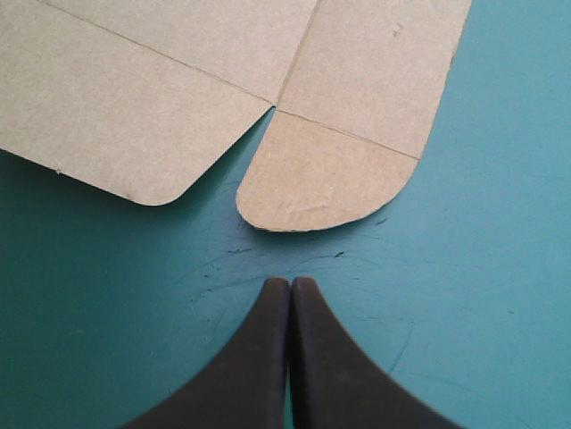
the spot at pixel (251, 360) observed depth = 7.9cm.
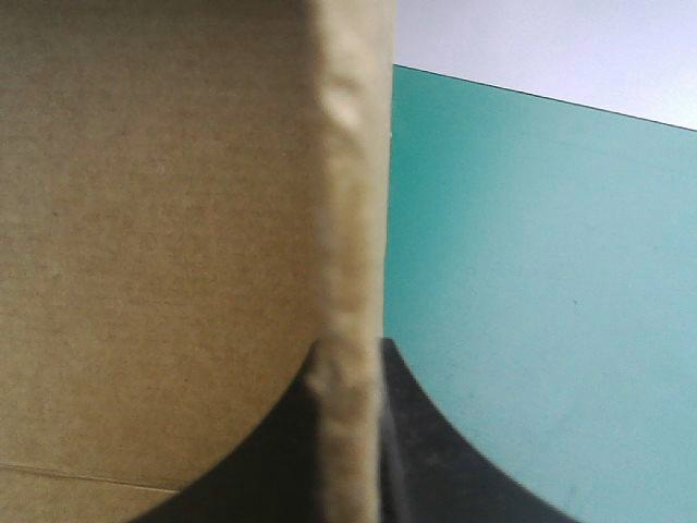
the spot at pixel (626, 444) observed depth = 40.5cm.
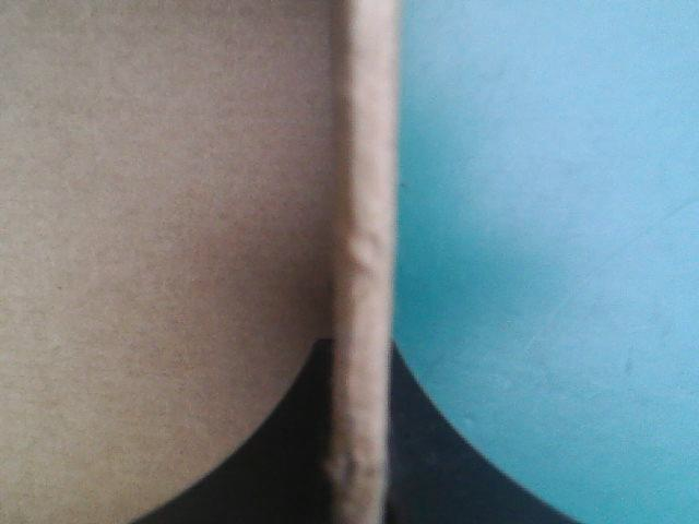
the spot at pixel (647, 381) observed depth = 15.6cm.
